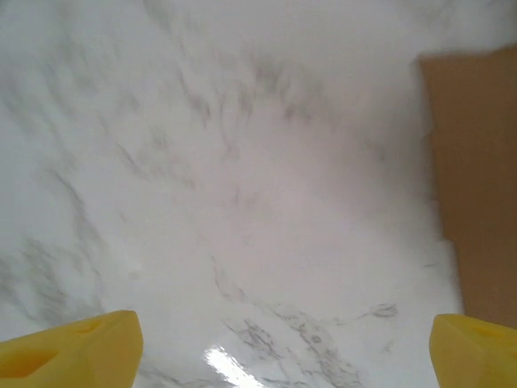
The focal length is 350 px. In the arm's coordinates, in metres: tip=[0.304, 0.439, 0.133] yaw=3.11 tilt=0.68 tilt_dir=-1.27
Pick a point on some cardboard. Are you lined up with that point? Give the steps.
Cardboard: at (499, 103)
Going straight down, the gripper lands at: (339, 296)
Gap right in the image ≈ 0.098 m
Gap up in the image ≈ 0.111 m
Image right, in the arm's axes = (cos(yaw), sin(yaw)) = (cos(3.11), sin(3.11)) = (-1.000, 0.032)
Image up, in the arm's axes = (-sin(yaw), cos(yaw)) = (-0.032, -1.000)
Move = gap right × image right + gap up × image up = 0.098 × (-1.000, 0.032) + 0.111 × (-0.032, -1.000) = (-0.102, -0.108) m
New position = tip + move = (0.304, 0.439) + (-0.102, -0.108) = (0.202, 0.331) m
Distance to move = √((-0.102)² + (-0.108)²) = 0.149 m
Lined up (within 0.02 m)? 0.149 ≥ 0.02, so no
